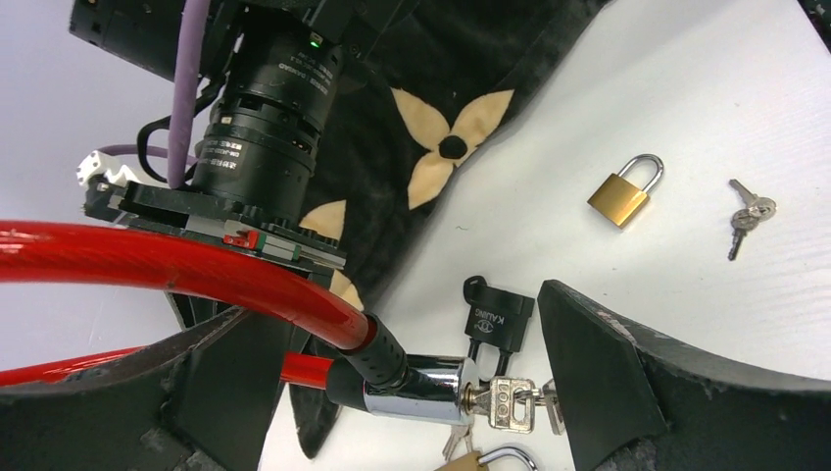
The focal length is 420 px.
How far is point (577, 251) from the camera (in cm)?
35.1
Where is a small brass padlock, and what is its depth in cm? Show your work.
Pixel: (618, 198)
Edge pixels: (604, 215), (657, 157)
Apparent size = sqrt((657 - 604)**2 + (215 - 157)**2) = 79 px
Physical size ~ 5.9 cm
Distance from the camera = focal length * physical size / apparent size = 420 * 5.9 / 79 = 31.4 cm
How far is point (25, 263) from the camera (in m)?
0.077
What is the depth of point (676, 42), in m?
0.342
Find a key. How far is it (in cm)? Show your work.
Pixel: (759, 205)
Edge pixels: (731, 180), (772, 216)
Apparent size = sqrt((772 - 731)**2 + (216 - 180)**2) = 55 px
Physical size ~ 3.4 cm
Distance from the camera = focal length * physical size / apparent size = 420 * 3.4 / 55 = 26.0 cm
